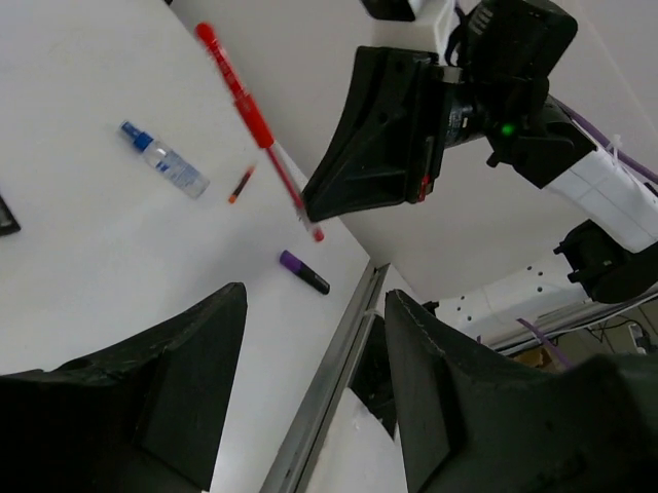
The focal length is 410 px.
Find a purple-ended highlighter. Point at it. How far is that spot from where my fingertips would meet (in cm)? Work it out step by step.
Where the fingertips would meet: pixel (312, 295), depth ≈ 14.9 cm
Purple-ended highlighter: pixel (289, 261), depth ≈ 63.9 cm
Forward = object depth − fingertip depth = 63.9 − 14.9 = 49.0 cm
Right of the fingertips ≈ -5.6 cm
Down from the fingertips ≈ 0.1 cm
Straight-line distance = √(forward² + right² + down²) = √(49.0² + (-5.6)² + 0.1²) = 49.3 cm
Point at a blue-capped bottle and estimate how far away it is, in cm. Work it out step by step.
Pixel: (158, 154)
Edge pixels: (154, 167), (170, 148)
Size in pixels = √((170 − 154)² + (167 − 148)²) = 25 px
Physical size ≈ 3.3 cm
Distance from the camera = focal length × physical size ÷ size in pixels = 410 × 3.3 ÷ 25 = 54.1 cm
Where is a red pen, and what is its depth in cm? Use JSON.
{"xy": [245, 103], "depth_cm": 20.0}
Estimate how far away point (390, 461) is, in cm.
58.5
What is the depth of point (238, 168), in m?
0.686
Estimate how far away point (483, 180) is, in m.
0.793
